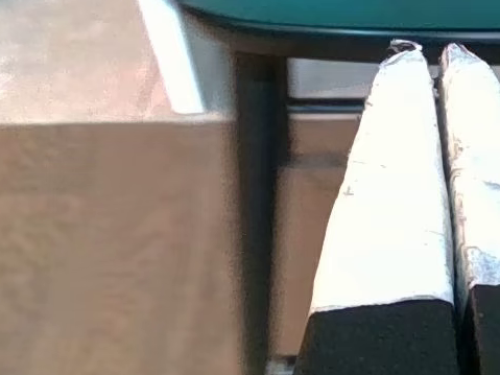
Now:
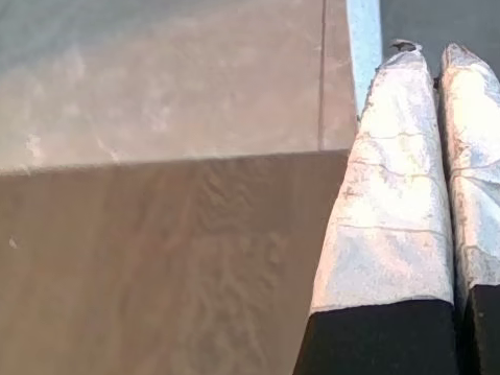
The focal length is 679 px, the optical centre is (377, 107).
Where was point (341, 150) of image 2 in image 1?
[162, 123]
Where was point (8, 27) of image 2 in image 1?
out of view
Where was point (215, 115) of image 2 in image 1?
[48, 84]
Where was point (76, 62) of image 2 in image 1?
out of view
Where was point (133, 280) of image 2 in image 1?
out of view
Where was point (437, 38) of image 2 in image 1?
hidden
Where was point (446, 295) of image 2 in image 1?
on the gripper
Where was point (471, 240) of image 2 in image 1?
on the gripper
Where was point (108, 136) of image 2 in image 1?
out of view
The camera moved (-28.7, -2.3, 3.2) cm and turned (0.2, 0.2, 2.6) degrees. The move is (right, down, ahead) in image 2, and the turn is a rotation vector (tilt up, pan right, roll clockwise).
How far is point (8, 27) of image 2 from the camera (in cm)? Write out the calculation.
Match in image 1: out of view, so can't triangulate
Depth ≈ 124.8 cm
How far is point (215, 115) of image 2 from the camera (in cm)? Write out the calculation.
Match in image 1: (48, 84)
Lens distortion: small
Corrected for the turn = (48, 84) rotated by (-0.2, -0.2, -2.6) degrees = (44, 101)
Shift in x = 44 - 215 = -171 px
Pixels from centre = 44 - 377 = -333 px
Depth = (focal length · move right - pixels from centre · move ahead) / shift = (679 · (-28.7) - (-333) · 3.2) / (-171) = (-19487.3 - (-1065.6)) / (-171) = -18421.7 / (-171) = 107.7 cm
